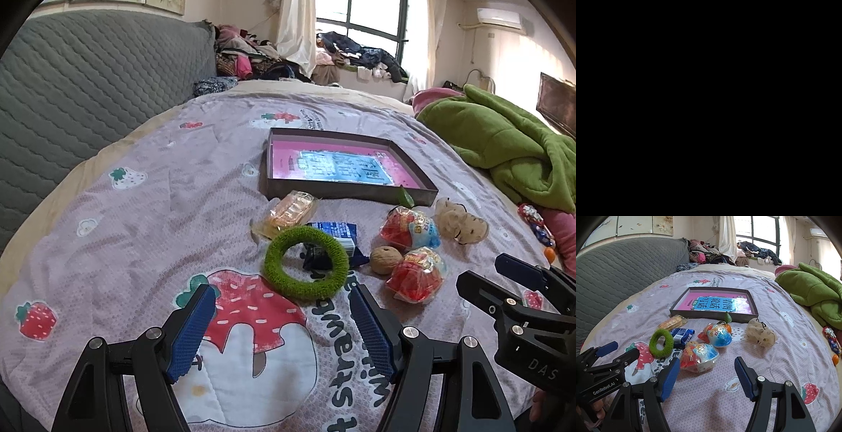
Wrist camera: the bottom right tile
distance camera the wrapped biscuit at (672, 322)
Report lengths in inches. Roughly 11.5 in
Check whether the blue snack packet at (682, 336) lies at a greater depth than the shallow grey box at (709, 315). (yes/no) No
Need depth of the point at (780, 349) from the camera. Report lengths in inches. Roughly 8.7 in
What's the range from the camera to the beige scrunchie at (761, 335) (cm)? Roughly 20.6 cm
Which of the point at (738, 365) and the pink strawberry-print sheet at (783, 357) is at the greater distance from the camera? The pink strawberry-print sheet at (783, 357)
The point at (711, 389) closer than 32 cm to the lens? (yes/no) Yes
